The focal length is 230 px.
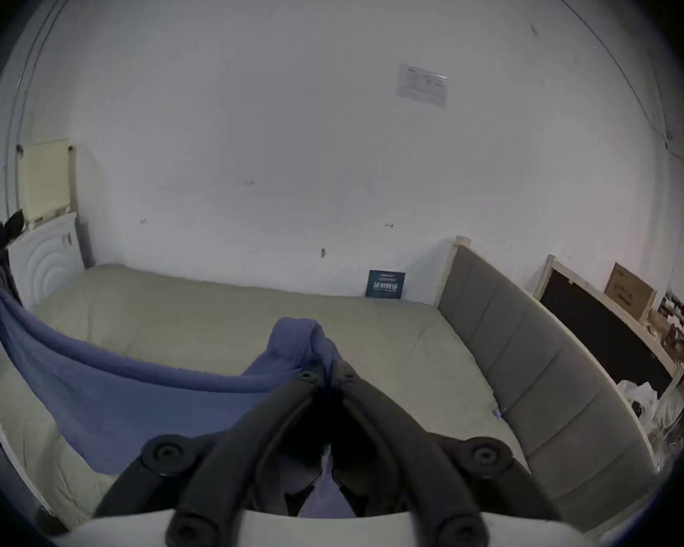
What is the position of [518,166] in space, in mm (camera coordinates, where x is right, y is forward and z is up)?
(909, 839, 528)

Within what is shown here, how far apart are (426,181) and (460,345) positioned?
67.2cm

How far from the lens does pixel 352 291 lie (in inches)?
42.49

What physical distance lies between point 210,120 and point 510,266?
169.3 cm

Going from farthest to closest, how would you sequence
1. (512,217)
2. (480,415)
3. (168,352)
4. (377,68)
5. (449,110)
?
(512,217), (449,110), (377,68), (168,352), (480,415)

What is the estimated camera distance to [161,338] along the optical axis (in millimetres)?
583

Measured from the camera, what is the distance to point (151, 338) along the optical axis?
0.567 m

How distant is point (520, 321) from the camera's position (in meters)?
0.509

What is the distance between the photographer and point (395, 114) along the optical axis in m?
0.748

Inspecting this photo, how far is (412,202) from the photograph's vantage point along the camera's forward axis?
914mm

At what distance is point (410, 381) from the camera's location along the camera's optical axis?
1.985 ft

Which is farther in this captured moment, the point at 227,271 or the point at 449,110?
the point at 227,271

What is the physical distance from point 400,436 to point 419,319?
0.916m

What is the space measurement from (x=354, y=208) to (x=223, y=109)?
0.709 meters

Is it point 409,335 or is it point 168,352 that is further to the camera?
point 409,335

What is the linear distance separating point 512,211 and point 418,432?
51.01 inches

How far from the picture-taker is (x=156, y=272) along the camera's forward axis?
95.3cm

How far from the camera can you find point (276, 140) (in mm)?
768

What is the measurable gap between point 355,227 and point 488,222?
2.223ft

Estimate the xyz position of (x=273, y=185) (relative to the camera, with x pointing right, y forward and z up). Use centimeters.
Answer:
(-27.8, 84.7, 35.9)

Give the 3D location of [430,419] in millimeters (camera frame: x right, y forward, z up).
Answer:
(232, 485, -379)

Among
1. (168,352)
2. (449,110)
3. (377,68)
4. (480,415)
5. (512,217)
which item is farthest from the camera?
(512,217)
